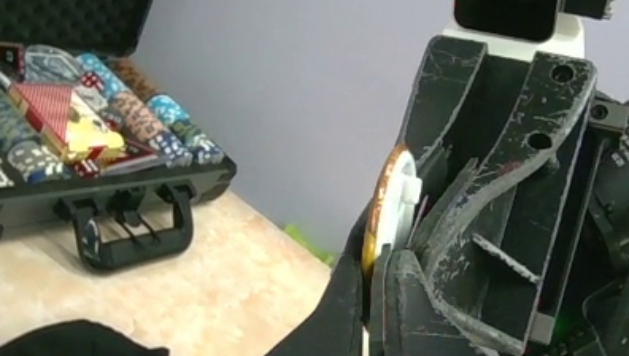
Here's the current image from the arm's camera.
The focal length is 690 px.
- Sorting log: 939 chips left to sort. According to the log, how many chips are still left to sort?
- There are 939 chips left to sort.
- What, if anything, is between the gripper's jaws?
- The gripper is holding a thin, rounded object seen edge-on, with an orange-brown rim and a whitish side.
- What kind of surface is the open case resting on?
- A light beige, mottled tabletop
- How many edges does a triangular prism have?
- Nine edges
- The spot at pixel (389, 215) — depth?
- Somewhere near 16.7 centimeters.
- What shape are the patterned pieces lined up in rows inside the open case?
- They are round, flat discs stacked on edge into cylinder-shaped rows.
